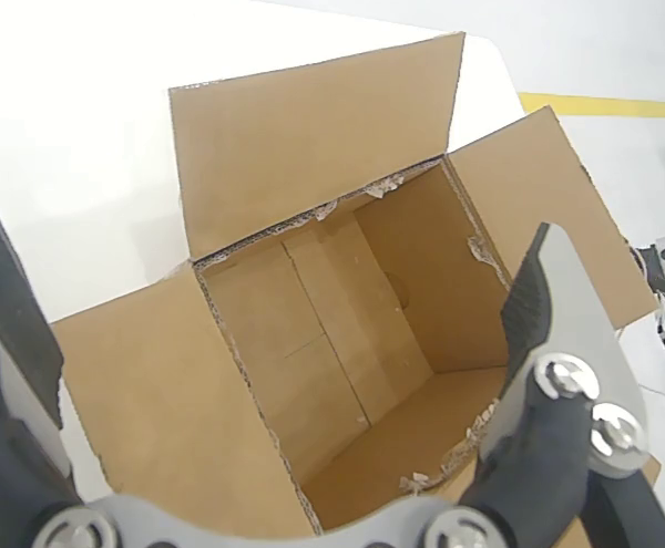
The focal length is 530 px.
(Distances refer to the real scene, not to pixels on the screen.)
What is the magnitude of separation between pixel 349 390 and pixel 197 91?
0.374 m

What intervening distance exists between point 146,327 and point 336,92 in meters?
0.215

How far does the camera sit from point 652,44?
134.62 inches

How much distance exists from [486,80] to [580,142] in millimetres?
1805

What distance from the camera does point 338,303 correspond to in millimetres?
601

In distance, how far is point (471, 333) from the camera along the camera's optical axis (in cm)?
60.1

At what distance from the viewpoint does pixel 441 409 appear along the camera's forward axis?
55.5 centimetres

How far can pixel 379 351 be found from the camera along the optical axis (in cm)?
62.4

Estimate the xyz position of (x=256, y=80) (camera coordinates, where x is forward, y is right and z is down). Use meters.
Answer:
(0.334, -0.049, -0.127)

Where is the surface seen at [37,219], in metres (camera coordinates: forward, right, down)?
(0.448, -0.264, -0.047)

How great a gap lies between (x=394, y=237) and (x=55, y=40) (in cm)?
42.1

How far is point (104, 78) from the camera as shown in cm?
51.4

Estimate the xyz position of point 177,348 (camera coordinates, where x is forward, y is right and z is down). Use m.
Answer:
(0.334, -0.097, 0.047)

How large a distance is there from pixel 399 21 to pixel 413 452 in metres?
1.800

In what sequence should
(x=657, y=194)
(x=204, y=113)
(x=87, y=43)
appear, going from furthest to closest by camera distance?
1. (x=657, y=194)
2. (x=87, y=43)
3. (x=204, y=113)

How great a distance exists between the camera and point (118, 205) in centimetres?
49.4

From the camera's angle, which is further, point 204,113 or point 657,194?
point 657,194

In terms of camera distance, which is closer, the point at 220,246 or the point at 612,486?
the point at 612,486

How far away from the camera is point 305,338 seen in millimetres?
566

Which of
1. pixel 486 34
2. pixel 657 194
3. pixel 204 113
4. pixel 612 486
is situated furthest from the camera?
pixel 657 194

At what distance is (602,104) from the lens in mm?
2727

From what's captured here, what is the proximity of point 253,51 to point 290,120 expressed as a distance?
0.327 m

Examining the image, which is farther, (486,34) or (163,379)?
(486,34)
